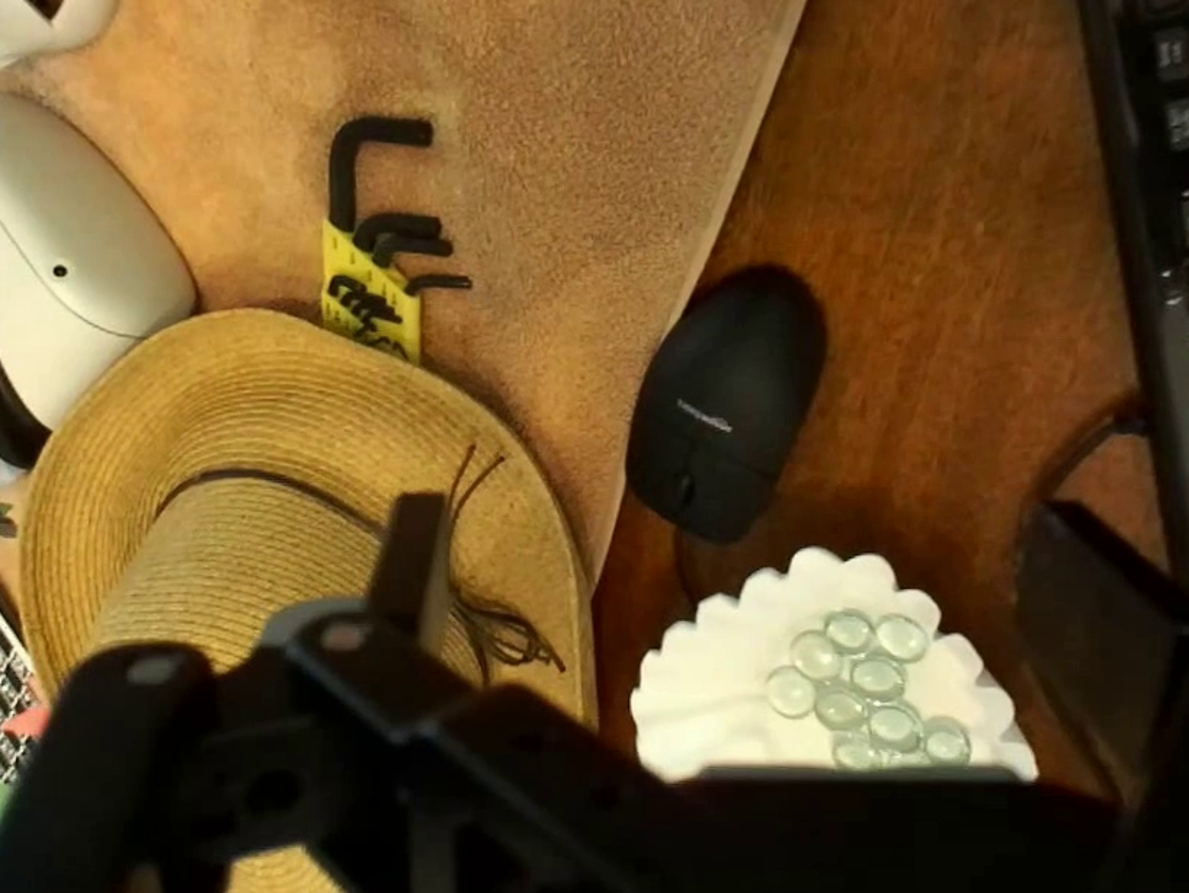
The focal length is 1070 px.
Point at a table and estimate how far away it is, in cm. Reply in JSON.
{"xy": [939, 256], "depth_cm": 35.2}
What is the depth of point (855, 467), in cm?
38.8
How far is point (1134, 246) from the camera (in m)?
0.306
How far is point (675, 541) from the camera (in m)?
0.432
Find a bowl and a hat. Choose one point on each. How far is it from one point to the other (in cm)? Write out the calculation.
Bowl: pixel (707, 682), depth ≈ 41.5 cm
Hat: pixel (244, 559), depth ≈ 41.8 cm
Gap across the image ≈ 18.7 cm
Depth gap = 41.8 - 41.5 = 0.3 cm
Straight-line distance = √(gap across the image² + depth gap²) = √(18.7² + 0.3²) = 18.7 cm
